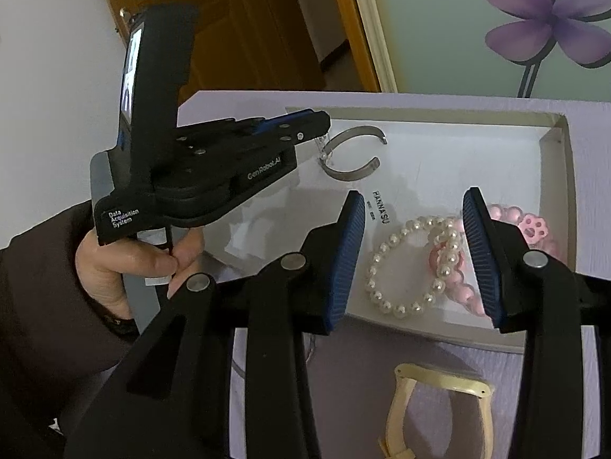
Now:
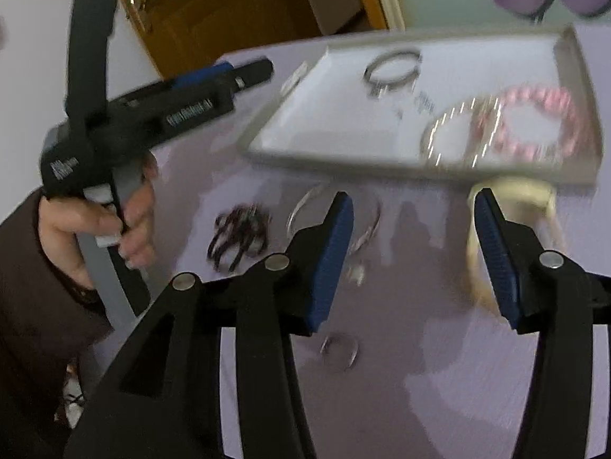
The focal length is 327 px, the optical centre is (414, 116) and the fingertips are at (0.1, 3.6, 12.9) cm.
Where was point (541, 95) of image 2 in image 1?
[514, 219]
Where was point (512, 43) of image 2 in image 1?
[492, 131]
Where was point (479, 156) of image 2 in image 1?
[428, 297]
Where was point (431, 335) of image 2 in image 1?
out of view
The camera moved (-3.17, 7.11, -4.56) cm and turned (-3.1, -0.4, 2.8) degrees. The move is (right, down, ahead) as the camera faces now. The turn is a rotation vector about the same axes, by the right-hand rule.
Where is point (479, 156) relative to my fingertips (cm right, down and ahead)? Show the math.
Same point in image 1: (428, 297)
Lens distortion: too large to triangulate
Estimated depth ≈ 22.6 cm
Right of the camera = (x − centre x) × depth ÷ focal length = (479 − 414) × 22.6 ÷ 327 = 4.5 cm
Down from the camera = (y − centre y) × depth ÷ focal length = (156 − 116) × 22.6 ÷ 327 = 2.8 cm
Offset = (right, down, depth) − fingertips = (4.5, 2.8, 22.6) − (0.1, 3.6, 12.9) = (4.4, -0.8, 9.7) cm
Would closing now pinch that exact spot? no
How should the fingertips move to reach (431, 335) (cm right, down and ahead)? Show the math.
Same point in image 1: out of view, so can't triangulate
Estimated depth ≈ 14.4 cm
Right of the camera ≈ 0.9 cm
Down from the camera ≈ 11.6 cm
Offset = (right, down, depth) − fingertips = (0.9, 11.6, 14.4) − (0.1, 3.6, 12.9) = (0.8, 8.0, 1.5) cm
Would closing now pinch that exact spot? no
